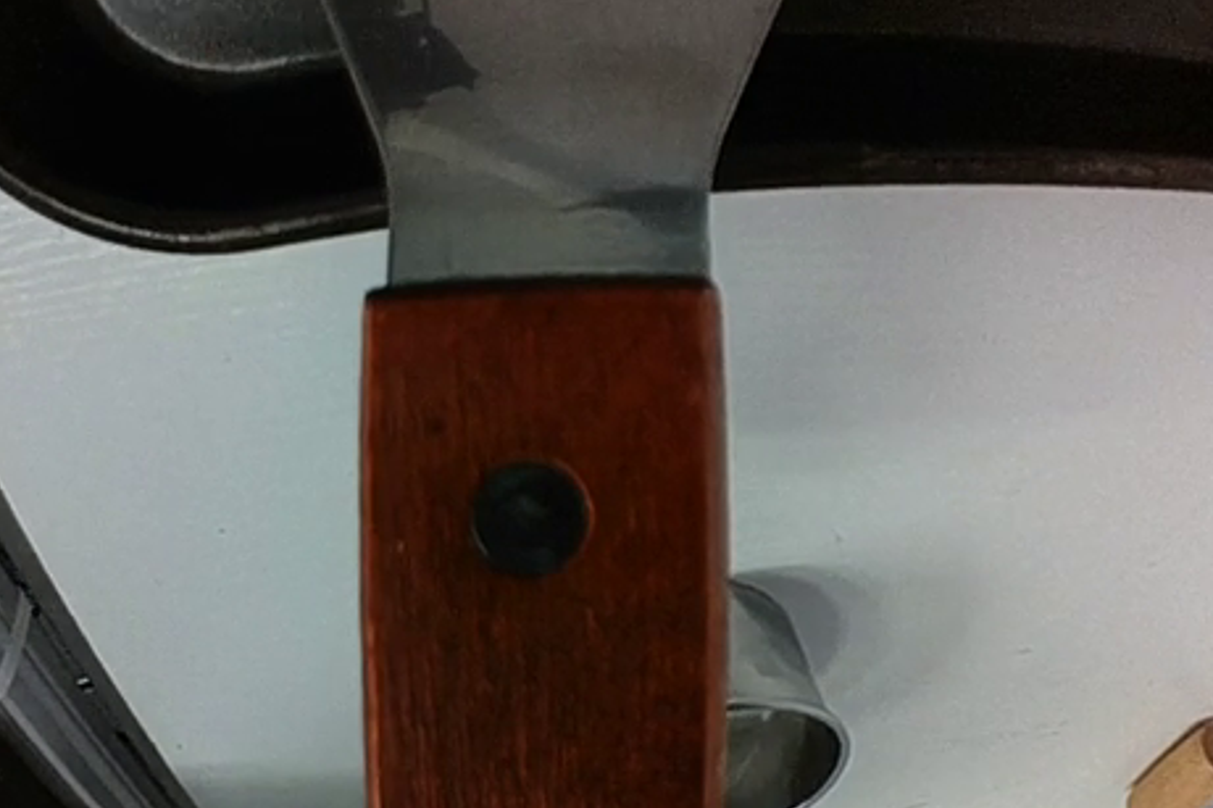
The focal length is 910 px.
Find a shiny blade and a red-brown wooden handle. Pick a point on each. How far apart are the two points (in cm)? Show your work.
Shiny blade: at (553, 51), depth ~ 5.9 cm
Red-brown wooden handle: at (548, 714), depth ~ 5.7 cm
Gap across the image ~ 4.6 cm
Depth gap = 5.9 - 5.7 = 0.2 cm
Distance = sqrt(gap across the image**2 + depth gap**2) = sqrt(4.6**2 + 0.2**2) = 4.6 cm
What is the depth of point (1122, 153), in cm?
10.5
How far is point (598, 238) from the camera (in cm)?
6.0
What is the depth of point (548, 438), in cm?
5.6
